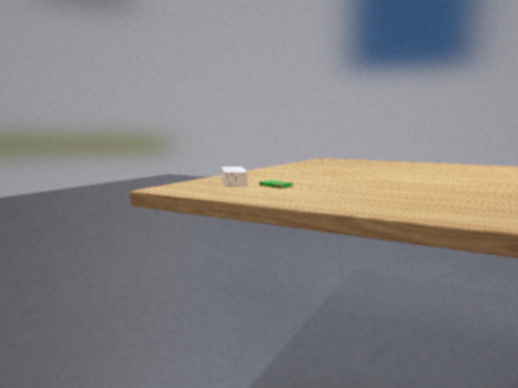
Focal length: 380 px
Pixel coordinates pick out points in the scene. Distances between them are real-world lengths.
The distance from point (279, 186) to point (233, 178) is 10 cm.
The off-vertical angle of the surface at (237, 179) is 0 deg.
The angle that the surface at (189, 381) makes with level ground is 0 deg.
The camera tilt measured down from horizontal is 10 deg.
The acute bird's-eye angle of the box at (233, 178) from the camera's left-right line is 80 deg.
